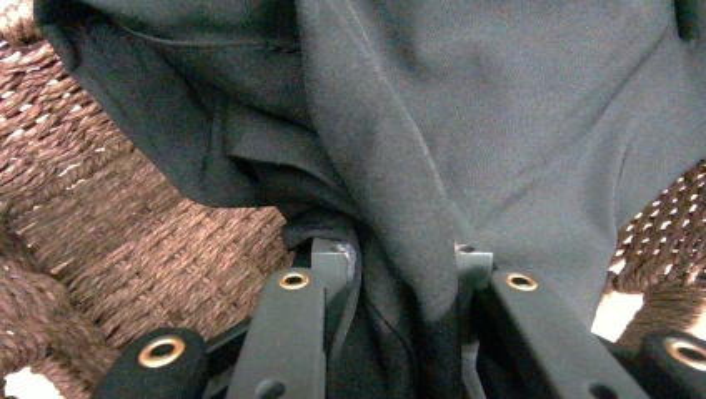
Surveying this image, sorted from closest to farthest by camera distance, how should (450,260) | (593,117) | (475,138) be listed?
(450,260)
(475,138)
(593,117)

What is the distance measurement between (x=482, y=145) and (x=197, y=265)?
178 mm

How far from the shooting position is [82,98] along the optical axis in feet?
0.550

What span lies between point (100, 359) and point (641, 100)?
11.26 inches

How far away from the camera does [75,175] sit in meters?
0.211

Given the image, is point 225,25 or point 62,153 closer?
point 225,25

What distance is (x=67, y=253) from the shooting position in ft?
0.666

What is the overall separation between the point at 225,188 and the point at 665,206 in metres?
0.257

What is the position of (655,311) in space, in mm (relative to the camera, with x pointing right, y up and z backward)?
(143, -53, -170)

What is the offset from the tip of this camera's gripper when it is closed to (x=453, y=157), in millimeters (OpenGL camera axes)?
(25, 22, -10)

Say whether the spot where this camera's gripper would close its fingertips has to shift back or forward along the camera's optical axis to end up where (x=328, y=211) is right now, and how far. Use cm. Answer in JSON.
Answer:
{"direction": "back", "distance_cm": 2.1}

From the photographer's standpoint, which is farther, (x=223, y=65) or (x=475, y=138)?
(x=475, y=138)

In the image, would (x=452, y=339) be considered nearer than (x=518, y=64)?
Yes

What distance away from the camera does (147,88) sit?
9.1 centimetres

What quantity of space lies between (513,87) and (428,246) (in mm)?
89

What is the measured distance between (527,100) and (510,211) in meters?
0.044

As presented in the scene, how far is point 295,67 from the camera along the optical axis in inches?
3.28

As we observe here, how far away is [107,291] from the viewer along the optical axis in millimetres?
204

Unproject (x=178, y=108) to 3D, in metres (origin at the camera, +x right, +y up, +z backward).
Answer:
(-0.045, 0.024, -0.093)

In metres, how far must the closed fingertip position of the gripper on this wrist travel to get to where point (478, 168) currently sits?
0.039

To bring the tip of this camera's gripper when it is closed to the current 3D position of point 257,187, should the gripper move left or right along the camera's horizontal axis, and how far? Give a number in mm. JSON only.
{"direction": "left", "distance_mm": 34}

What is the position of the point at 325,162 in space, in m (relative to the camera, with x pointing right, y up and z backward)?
(-0.007, 0.009, -0.087)

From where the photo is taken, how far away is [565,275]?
0.136 m

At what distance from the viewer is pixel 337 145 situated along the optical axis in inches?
2.94

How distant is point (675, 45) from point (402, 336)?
0.202 meters

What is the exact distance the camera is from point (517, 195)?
13.0cm

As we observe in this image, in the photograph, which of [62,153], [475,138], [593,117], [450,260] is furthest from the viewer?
[62,153]
